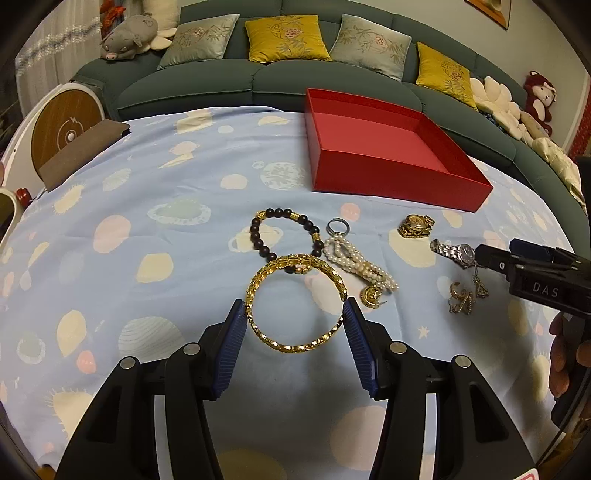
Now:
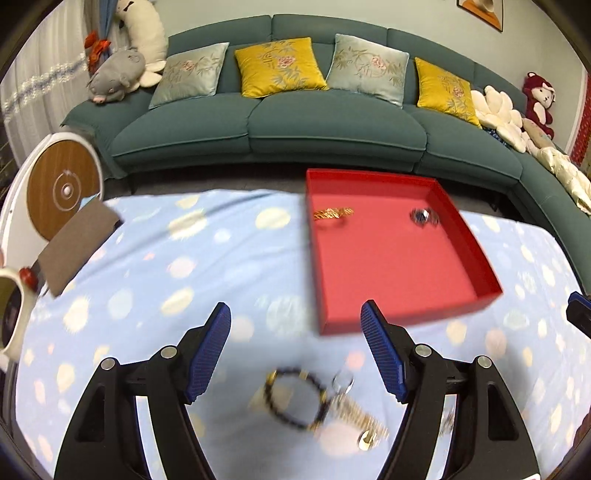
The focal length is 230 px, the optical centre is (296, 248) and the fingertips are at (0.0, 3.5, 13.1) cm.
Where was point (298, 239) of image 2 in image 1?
[296, 133]
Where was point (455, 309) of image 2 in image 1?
[446, 198]
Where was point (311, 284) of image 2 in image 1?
[306, 157]
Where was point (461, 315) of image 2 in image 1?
[455, 208]
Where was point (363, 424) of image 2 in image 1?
[365, 272]
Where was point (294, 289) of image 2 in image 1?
[290, 159]
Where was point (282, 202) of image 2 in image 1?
[283, 114]
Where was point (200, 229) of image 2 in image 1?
[205, 126]
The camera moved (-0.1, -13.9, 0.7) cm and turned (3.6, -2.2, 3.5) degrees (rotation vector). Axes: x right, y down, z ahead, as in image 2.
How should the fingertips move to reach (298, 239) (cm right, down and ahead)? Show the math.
In image 1: (296, 133)
Lens distortion: too large to triangulate
Depth by eye ~ 31.0 cm
Right of the camera = (x - centre x) * depth / focal length = (298 - 296) * 31.0 / 230 = 0.3 cm
Down from the camera = (y - centre y) * depth / focal length = (239 - 248) * 31.0 / 230 = -1.2 cm
Offset = (right, down, depth) - fingertips = (0.3, -1.2, 31.0) - (0.0, 3.5, 13.1) = (0.3, -4.7, 17.9) cm
Between the fingers? no
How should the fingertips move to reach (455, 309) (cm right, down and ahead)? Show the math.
In image 1: (446, 198)
Lens distortion: too large to triangulate
Depth by eye ~ 20.5 cm
Right of the camera ~ 17.7 cm
Down from the camera ~ 6.9 cm
Offset = (right, down, depth) - fingertips = (17.7, 6.9, 20.5) - (0.0, 3.5, 13.1) = (17.7, 3.4, 7.4) cm
Between the fingers? no
